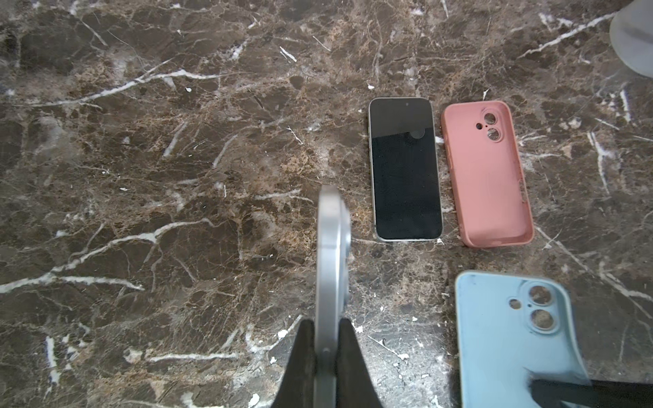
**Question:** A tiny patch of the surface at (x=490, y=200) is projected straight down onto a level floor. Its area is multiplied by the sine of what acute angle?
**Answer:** 89 degrees.

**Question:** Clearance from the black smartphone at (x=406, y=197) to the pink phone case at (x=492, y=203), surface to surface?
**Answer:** 10 mm.

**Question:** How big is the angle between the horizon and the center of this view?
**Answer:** 80 degrees.

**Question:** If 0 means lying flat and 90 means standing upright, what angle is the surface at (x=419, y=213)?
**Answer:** 1 degree.

